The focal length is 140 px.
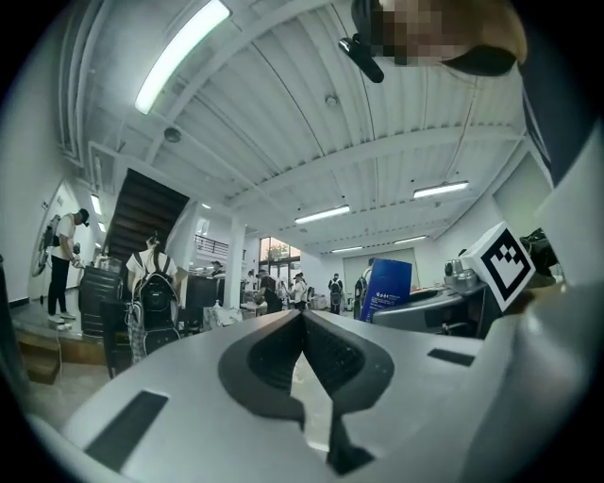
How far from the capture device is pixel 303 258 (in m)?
4.635

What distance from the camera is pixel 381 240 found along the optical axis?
409.9cm

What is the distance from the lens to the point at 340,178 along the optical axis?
2.388 metres

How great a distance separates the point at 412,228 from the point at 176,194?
637.9 centimetres

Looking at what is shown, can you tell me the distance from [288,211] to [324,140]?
6.114ft

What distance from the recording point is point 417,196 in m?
2.142

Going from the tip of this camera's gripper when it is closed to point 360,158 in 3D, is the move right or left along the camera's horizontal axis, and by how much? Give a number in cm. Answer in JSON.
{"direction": "right", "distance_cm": 81.8}

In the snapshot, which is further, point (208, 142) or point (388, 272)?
point (208, 142)

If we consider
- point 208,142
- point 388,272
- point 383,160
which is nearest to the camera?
point 388,272

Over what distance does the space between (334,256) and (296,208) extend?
2046mm

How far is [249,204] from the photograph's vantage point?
300.0 cm

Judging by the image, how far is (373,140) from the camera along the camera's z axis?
159.7cm

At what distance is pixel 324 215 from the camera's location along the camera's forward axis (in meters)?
2.881

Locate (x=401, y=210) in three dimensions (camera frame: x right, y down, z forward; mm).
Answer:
(2428, -726, 2954)

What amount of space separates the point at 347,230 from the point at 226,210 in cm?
320.2

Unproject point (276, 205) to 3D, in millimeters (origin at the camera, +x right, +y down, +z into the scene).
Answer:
(-481, -734, 2832)

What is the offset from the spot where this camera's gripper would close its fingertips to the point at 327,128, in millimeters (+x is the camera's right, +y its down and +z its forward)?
(336, -1474, 1404)

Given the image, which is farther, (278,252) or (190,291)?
(278,252)

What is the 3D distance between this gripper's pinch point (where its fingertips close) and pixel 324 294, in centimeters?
434.6

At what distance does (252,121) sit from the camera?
1357 millimetres

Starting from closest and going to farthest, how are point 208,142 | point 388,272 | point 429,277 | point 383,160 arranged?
1. point 388,272
2. point 208,142
3. point 383,160
4. point 429,277

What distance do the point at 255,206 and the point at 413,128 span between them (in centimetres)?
316.8

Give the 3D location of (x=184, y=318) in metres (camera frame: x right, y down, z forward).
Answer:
(-1.950, 1.311, 1.856)

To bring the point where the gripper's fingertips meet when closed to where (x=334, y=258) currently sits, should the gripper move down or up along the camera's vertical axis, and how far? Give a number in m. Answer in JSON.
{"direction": "down", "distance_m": 0.477}

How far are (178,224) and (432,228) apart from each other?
7.205 m

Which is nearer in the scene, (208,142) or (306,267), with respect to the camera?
(208,142)

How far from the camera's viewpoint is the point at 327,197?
9.584 ft
